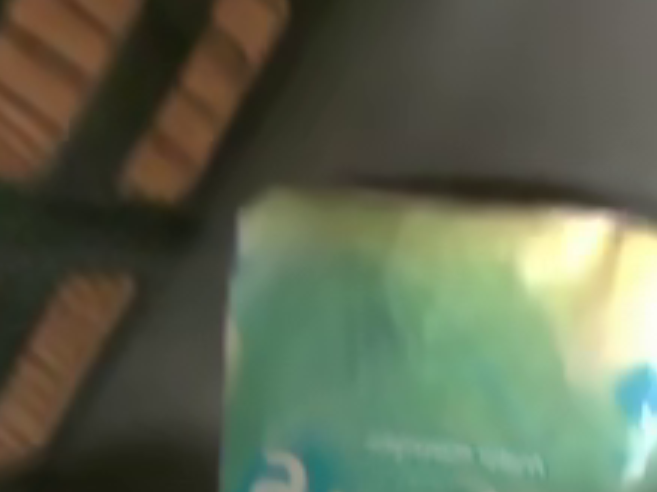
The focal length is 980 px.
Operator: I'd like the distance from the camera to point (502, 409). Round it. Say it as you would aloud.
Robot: nine centimetres
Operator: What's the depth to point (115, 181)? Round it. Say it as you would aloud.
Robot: ten centimetres
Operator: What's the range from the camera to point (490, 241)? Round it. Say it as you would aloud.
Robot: nine centimetres
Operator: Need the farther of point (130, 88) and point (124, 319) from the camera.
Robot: point (124, 319)
